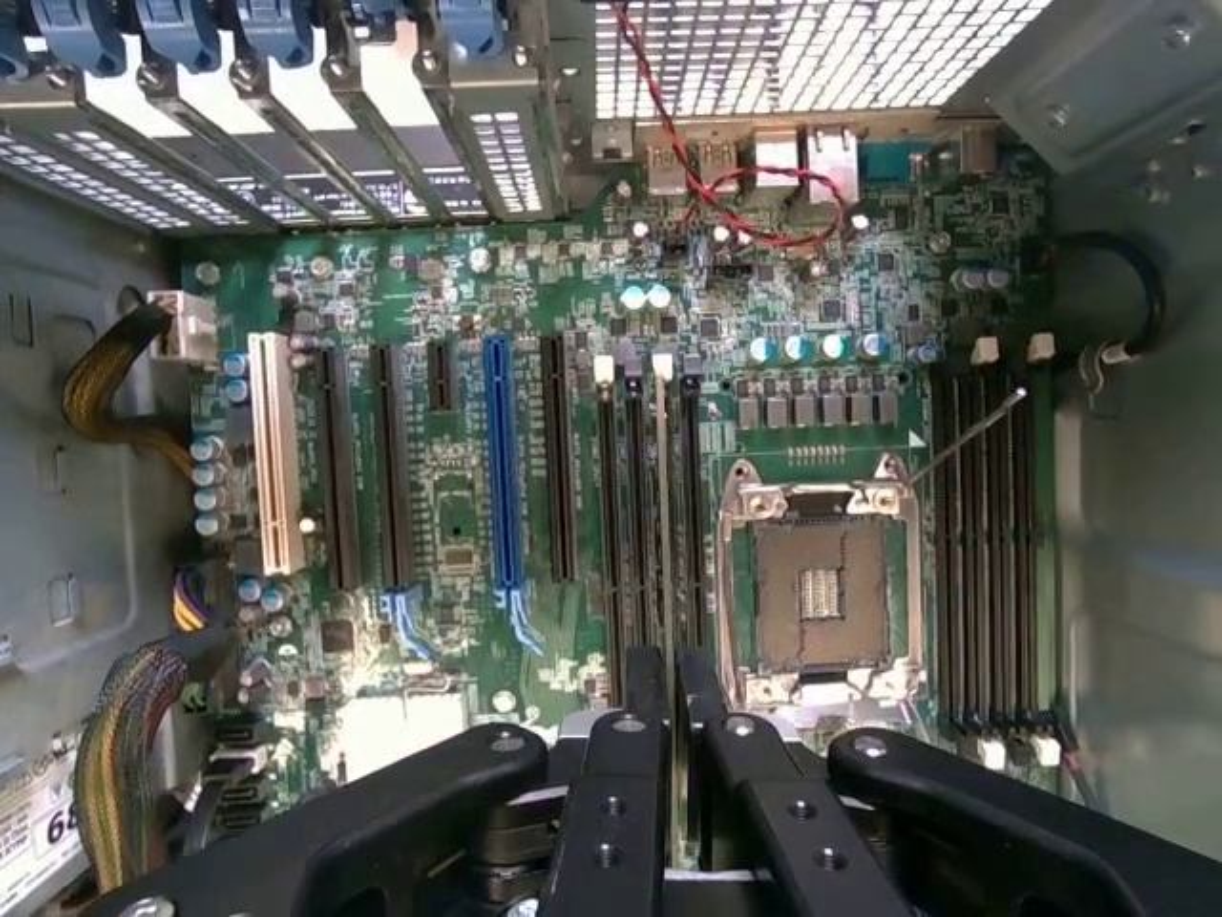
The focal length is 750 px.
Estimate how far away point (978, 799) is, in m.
0.089
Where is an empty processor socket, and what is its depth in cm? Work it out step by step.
Pixel: (823, 591)
Edge pixels: (819, 522), (824, 667)
Apparent size = √((824 - 819)² + (667 - 522)²) = 145 px
True size ≈ 5.5 cm
Distance from the camera = focal length · true size / apparent size = 750 · 5.5 / 145 = 28.4 cm
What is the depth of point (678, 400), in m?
0.278
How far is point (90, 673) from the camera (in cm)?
23.1
